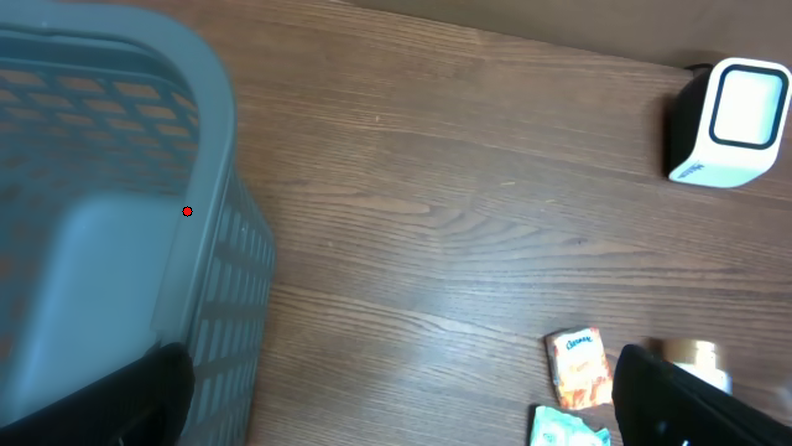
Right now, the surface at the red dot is 4.9 inches from the gripper tips.
